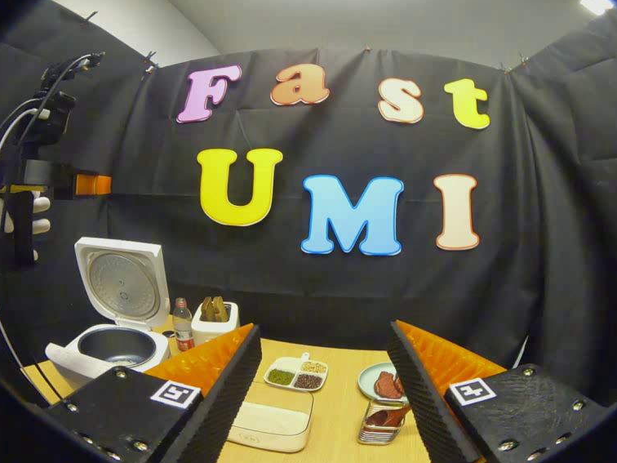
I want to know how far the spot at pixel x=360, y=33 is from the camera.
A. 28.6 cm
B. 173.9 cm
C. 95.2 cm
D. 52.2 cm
B.
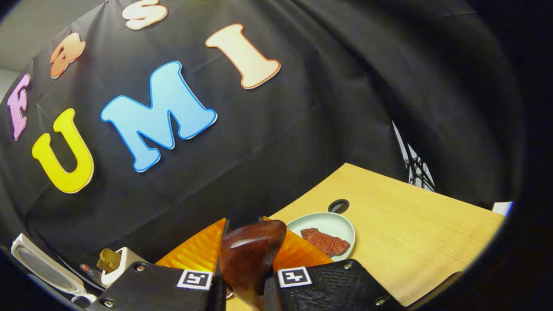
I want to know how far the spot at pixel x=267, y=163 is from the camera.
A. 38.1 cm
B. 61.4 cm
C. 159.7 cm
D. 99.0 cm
B.
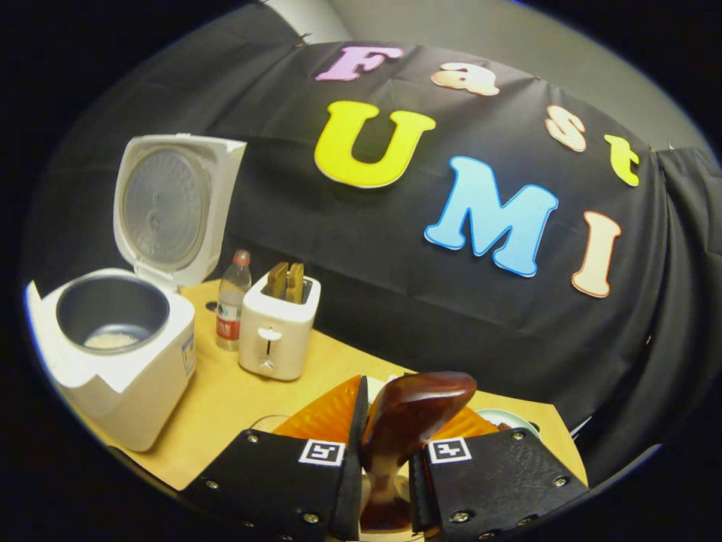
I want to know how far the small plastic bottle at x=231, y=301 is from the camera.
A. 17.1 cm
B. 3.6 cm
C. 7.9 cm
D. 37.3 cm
D.
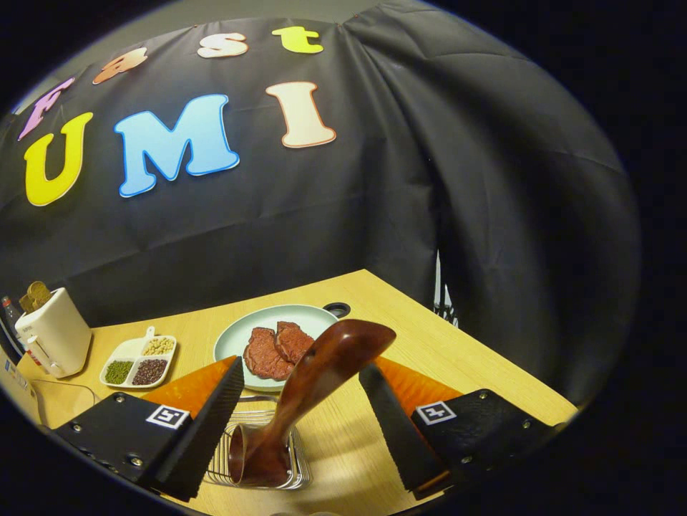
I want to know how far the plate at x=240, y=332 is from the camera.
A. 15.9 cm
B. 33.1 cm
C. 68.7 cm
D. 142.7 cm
B.
